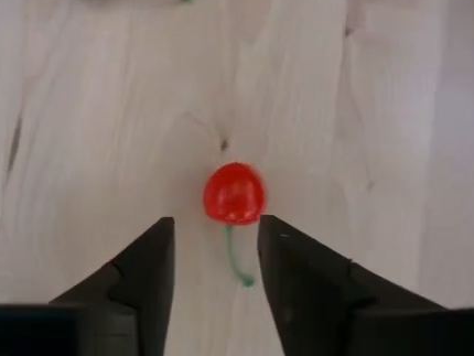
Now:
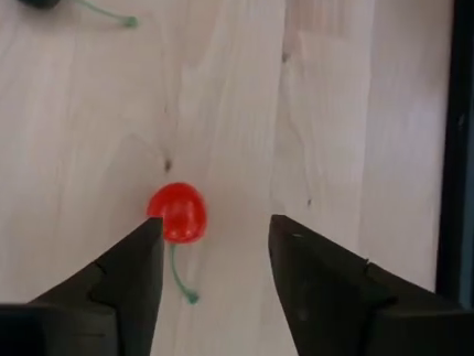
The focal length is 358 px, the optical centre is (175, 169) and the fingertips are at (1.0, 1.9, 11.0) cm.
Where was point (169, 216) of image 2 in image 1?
[227, 198]
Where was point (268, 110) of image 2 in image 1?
[329, 89]
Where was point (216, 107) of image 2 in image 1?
[274, 85]
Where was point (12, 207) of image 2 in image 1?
[68, 187]
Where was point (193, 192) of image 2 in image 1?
[252, 172]
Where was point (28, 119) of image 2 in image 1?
[83, 97]
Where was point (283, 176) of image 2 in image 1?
[344, 158]
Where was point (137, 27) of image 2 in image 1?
[193, 1]
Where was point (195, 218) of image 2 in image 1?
[255, 199]
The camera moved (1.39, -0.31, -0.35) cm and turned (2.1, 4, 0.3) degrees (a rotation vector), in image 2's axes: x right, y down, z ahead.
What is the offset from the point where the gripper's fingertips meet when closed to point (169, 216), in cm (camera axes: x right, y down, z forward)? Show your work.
Match in image 1: (227, 198)
Lens distortion: small
Without the rotation = (227, 198) rotated by (-2.1, -4, -0.3) degrees = (202, 211)
Disparity in x = 202 − 169 = 33 px
Pixels from centre = 202 − 175 = 27 px
Depth = (focal length × move right − pixels from centre × move ahead) ÷ disparity = (358 × 1.39 − 27 × (-0.35)) ÷ 33 = (497.62 − (-9.45)) ÷ 33 = 507.07 ÷ 33 = 15.4 cm
Right of the camera = (x − centre x) × depth ÷ focal length = (169 − 175) × 15.4 ÷ 358 = -0.3 cm
Down from the camera = (y − centre y) × depth ÷ focal length = (216 − 169) × 15.4 ÷ 358 = 2.0 cm
From the fingertips = (right, down, depth) − fingertips = (-0.3, 2.0, 15.4) − (1.0, 1.9, 11.0) = (-1.3, 0.1, 4.4) cm
Between the fingers? no
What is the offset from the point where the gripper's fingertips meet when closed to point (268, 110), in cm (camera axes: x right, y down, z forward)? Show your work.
Match in image 1: (329, 89)
Lens distortion: small
Without the rotation = (329, 89) rotated by (-2.1, -4, -0.3) degrees = (299, 104)
Disparity in x = 299 − 268 = 31 px
Pixels from centre = 299 − 175 = 124 px
Depth = (focal length × move right − pixels from centre × move ahead) ÷ disparity = (358 × 1.39 − 124 × (-0.35)) ÷ 31 = (497.62 − (-43.4)) ÷ 31 = 541.02 ÷ 31 = 17.5 cm
Right of the camera = (x − centre x) × depth ÷ focal length = (268 − 175) × 17.5 ÷ 358 = 4.5 cm
Down from the camera = (y − centre y) × depth ÷ focal length = (110 − 169) × 17.5 ÷ 358 = -2.9 cm
From the fingertips = (right, down, depth) − fingertips = (4.5, -2.9, 17.5) − (1.0, 1.9, 11.0) = (3.5, -4.8, 6.5) cm
Between the fingers? no
